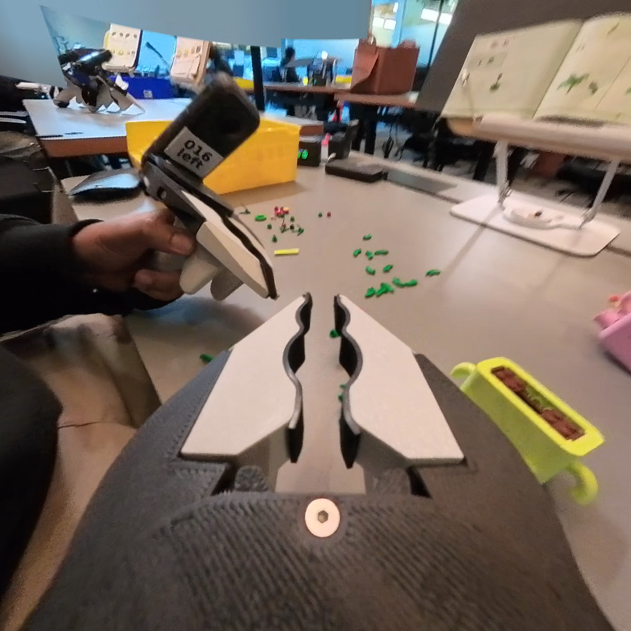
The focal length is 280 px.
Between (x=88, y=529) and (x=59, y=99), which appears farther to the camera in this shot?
(x=59, y=99)

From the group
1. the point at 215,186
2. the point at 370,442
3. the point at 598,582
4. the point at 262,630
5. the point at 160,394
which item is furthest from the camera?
the point at 215,186

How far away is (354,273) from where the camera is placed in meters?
0.34

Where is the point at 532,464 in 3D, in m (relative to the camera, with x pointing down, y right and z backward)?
(0.080, 0.117, -0.146)

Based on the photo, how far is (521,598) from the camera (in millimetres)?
39

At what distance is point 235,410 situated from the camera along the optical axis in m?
0.07

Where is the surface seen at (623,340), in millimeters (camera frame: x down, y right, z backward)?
(21, 253, -223)

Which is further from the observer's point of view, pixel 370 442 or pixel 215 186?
pixel 215 186

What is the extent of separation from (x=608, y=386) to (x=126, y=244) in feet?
1.30

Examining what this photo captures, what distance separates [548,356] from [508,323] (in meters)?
0.05

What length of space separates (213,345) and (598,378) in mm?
322

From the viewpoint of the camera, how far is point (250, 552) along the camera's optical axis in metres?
0.04

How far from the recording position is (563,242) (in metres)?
0.41

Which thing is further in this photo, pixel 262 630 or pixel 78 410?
pixel 78 410

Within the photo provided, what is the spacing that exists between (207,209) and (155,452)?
193 mm

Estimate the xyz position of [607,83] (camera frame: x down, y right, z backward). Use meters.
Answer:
(-0.263, 0.333, -0.317)

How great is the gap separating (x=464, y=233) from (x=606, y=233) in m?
0.22

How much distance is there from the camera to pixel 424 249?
1.301 ft

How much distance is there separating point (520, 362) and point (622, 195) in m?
2.10

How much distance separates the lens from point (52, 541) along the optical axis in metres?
0.17

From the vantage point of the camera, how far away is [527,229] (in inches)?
17.56

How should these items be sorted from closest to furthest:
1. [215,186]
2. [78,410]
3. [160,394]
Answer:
1. [160,394]
2. [78,410]
3. [215,186]

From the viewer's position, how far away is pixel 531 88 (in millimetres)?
373
